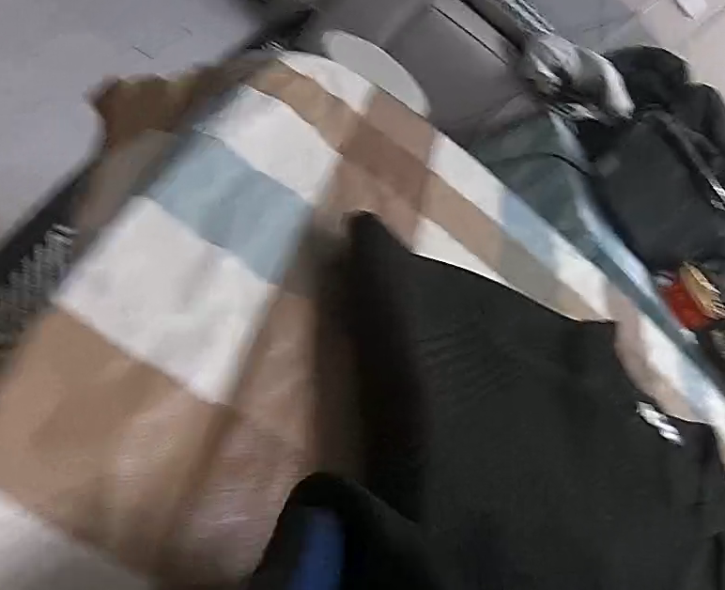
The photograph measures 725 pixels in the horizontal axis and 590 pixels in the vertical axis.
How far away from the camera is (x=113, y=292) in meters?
0.21

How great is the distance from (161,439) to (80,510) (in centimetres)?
4.0

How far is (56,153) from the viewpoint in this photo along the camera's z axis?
3.053ft

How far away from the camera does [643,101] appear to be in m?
1.79

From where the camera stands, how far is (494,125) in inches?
60.39

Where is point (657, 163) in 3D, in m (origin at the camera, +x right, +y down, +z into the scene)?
(0.583, -0.282, 1.042)

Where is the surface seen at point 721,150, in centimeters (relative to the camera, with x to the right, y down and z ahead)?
(120.0, -53.8, 166.7)

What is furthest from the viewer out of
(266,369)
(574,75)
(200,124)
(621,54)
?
(621,54)

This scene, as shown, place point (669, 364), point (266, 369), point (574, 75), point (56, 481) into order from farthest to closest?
point (574, 75) → point (669, 364) → point (266, 369) → point (56, 481)

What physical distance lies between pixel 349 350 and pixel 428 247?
12.5 centimetres

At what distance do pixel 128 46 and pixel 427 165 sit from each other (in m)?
1.14

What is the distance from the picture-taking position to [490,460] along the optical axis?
25.9 cm

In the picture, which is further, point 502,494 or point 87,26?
point 87,26

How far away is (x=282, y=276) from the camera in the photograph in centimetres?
26.9

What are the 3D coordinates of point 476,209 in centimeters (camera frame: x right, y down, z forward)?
(9.0, -7.0, 45.7)

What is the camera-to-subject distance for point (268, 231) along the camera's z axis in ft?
0.93

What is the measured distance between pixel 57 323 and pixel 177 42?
1.43 metres

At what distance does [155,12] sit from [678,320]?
151.6cm

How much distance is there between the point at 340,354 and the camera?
26.2cm

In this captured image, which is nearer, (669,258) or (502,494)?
(502,494)

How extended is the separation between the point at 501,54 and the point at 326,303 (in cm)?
143.6

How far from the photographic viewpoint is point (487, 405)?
0.28m

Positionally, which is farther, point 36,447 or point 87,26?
point 87,26
